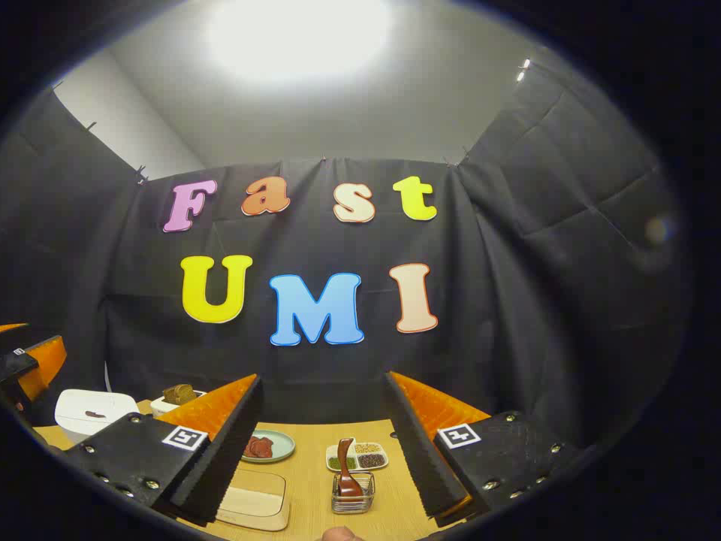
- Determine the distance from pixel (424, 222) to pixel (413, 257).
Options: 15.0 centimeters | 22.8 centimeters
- 22.8 centimeters
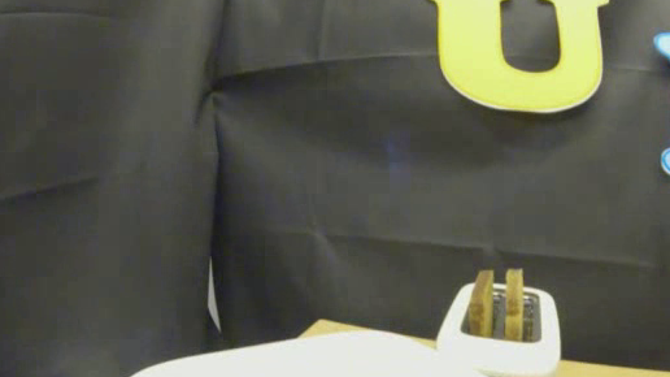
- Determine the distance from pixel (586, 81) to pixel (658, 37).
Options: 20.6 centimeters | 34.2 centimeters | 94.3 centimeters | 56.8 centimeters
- 20.6 centimeters
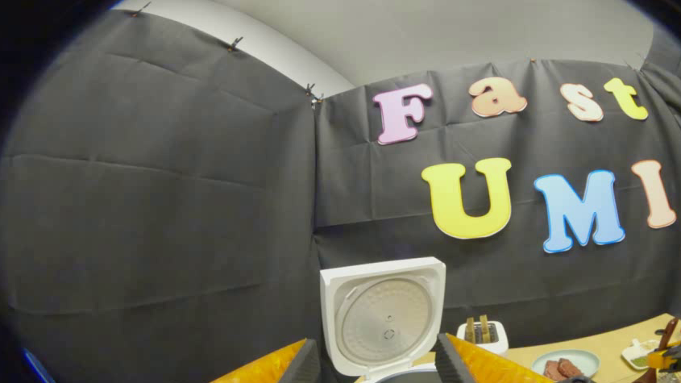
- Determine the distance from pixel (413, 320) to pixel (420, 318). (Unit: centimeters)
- 1.7 centimeters
